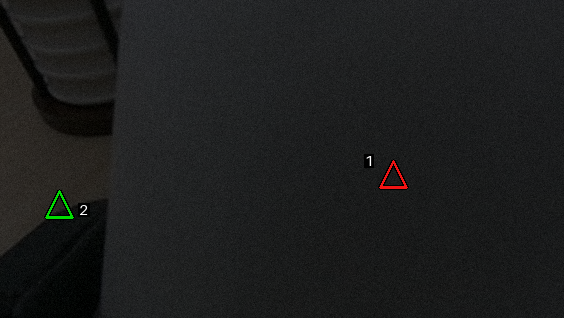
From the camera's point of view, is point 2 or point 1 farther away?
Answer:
point 2
